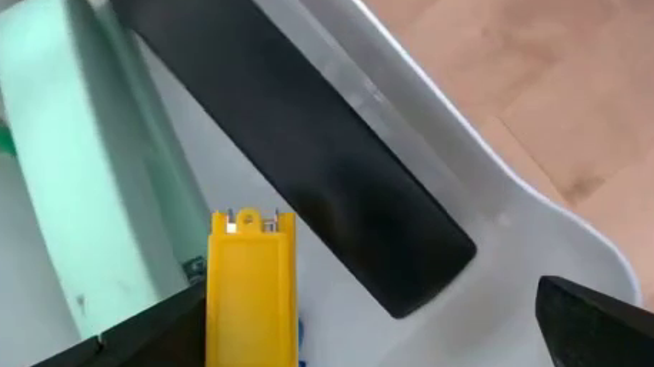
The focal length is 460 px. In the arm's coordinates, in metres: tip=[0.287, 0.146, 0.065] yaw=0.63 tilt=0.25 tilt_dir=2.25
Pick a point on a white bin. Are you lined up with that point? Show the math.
White bin: at (476, 193)
Going straight down, the gripper lands at: (365, 242)
Error right in the picture ≈ 0.043 m
Error up in the picture ≈ 0.020 m
Picture right, in the arm's axes = (cos(yaw), sin(yaw)) = (cos(0.63), sin(0.63)) = (0.808, 0.589)
Picture up, in the arm's axes = (-sin(yaw), cos(yaw)) = (-0.589, 0.808)
Move = error right * picture right + error up * picture up = 0.043 * (0.808, 0.589) + 0.020 * (-0.589, 0.808) = (0.023, 0.041) m
Target = tip + move = (0.287, 0.146) + (0.023, 0.041) = (0.310, 0.187) m
Distance to move = sqrt(0.023^2 + 0.041^2) = 0.047 m
Lined up (within 0.02 m)? 0.047 >= 0.02, so no
